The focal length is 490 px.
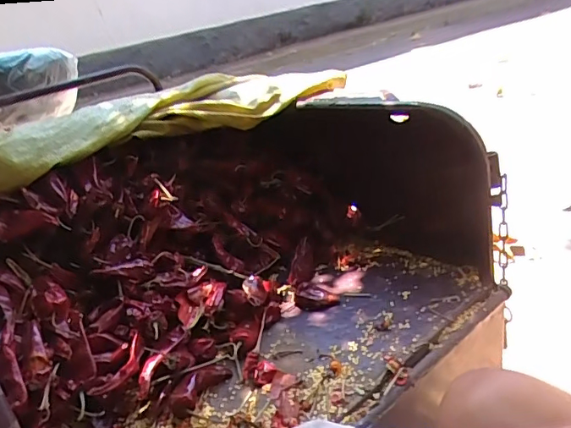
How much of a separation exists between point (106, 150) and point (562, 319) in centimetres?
106.0

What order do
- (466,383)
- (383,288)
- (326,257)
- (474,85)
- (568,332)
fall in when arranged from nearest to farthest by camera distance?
(466,383) < (383,288) < (326,257) < (568,332) < (474,85)

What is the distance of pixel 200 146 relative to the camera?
0.754 metres

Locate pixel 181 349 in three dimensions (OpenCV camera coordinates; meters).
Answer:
(-0.118, 0.154, 0.550)

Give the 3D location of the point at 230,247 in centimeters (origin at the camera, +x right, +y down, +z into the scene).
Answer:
(-8.1, 4.9, 72.0)

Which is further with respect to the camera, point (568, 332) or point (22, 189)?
point (568, 332)

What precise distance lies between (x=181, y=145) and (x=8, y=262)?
0.277m

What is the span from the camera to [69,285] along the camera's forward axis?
0.592m

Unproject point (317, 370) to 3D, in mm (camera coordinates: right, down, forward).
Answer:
(34, 167, 522)

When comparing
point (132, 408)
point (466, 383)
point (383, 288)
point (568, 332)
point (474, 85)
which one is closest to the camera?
point (466, 383)

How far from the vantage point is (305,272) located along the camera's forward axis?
27.20 inches

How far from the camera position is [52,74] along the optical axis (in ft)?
3.153

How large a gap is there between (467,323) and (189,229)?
0.376m

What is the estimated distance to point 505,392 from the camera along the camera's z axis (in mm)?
370

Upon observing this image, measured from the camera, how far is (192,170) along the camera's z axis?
732mm

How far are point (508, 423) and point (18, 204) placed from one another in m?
0.543

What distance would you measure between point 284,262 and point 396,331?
0.734ft

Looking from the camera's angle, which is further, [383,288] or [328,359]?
[383,288]

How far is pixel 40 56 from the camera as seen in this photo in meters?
0.940

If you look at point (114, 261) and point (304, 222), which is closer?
point (114, 261)

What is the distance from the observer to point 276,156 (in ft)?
2.578

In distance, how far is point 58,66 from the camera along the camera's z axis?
97.0 centimetres

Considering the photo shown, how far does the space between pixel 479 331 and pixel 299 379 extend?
0.209 meters
